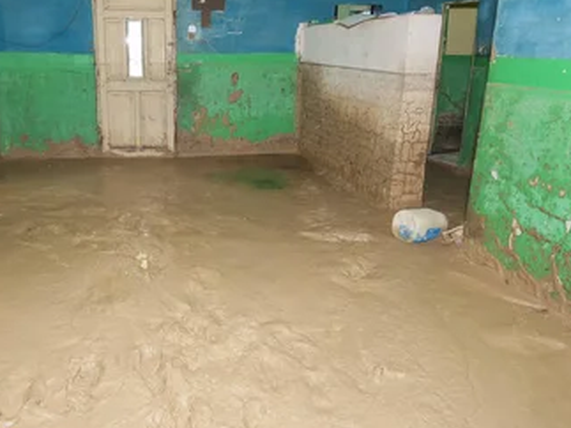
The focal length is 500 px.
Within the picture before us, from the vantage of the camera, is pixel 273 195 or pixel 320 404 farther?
pixel 273 195

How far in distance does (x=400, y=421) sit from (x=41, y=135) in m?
5.61

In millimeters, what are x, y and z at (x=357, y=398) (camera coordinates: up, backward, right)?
(-788, -2296, 291)

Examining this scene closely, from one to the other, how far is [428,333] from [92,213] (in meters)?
2.82

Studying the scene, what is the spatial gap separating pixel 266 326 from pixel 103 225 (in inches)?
73.8

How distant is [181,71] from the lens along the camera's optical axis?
6248mm

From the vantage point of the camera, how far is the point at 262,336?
262 centimetres

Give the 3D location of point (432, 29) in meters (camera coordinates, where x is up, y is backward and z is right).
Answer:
(1.50, -4.20, 1.16)

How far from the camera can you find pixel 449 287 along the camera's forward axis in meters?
3.38

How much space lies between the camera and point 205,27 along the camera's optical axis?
6205 mm

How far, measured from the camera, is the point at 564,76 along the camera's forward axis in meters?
3.04

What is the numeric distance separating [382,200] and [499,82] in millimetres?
1548

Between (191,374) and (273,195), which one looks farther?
(273,195)

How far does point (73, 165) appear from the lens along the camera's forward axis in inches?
229

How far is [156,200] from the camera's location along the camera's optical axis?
4627 millimetres

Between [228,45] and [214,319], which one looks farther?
[228,45]

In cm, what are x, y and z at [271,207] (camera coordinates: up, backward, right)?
(6, -464, -15)

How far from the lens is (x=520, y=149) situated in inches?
134

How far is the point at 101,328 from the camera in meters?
2.54

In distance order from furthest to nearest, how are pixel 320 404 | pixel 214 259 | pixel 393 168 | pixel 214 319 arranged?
pixel 393 168 > pixel 214 259 > pixel 214 319 > pixel 320 404

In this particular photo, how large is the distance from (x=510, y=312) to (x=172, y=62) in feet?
15.7

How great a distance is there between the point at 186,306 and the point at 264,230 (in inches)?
53.4

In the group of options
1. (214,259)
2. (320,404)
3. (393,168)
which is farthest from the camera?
(393,168)
